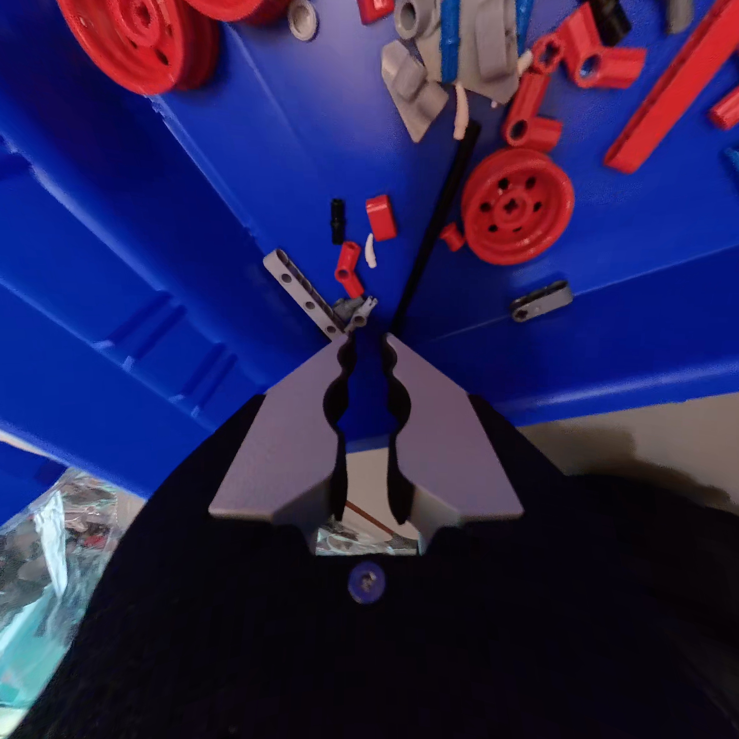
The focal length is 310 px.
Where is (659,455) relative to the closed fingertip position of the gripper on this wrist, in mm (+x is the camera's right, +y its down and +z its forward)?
(187, 70, 47)

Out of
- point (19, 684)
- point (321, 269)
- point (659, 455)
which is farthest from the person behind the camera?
point (19, 684)

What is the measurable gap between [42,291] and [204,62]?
0.079m

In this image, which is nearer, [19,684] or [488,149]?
[488,149]

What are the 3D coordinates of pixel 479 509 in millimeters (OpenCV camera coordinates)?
(23, 29, 65)

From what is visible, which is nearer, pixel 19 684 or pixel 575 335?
pixel 575 335

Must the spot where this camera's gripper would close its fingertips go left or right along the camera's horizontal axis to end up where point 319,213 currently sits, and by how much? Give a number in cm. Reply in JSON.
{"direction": "left", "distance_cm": 2.0}

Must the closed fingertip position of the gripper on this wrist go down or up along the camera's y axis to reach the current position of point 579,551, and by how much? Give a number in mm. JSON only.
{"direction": "down", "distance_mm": 48}

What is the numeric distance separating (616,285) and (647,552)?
169 mm

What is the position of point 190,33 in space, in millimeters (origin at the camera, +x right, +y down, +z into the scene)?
(-46, -87, 81)

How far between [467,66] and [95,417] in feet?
0.450

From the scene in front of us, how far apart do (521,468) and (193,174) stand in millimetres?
146

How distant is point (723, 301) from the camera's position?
100 mm

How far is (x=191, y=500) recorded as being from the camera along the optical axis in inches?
2.60

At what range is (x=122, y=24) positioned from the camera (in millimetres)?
82

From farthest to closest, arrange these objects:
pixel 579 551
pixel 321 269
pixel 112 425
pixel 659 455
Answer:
pixel 659 455 → pixel 321 269 → pixel 112 425 → pixel 579 551

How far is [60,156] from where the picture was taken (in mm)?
81

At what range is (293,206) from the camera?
12.3 centimetres

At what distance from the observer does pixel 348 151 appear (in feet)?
0.352

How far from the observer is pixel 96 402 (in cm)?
8.0

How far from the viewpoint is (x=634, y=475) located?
0.726 ft

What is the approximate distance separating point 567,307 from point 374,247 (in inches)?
3.31

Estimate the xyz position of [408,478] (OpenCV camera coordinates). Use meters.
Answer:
(0.009, 0.025, 0.070)

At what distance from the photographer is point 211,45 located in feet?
0.291

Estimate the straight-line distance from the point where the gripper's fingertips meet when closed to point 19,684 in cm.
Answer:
55.0
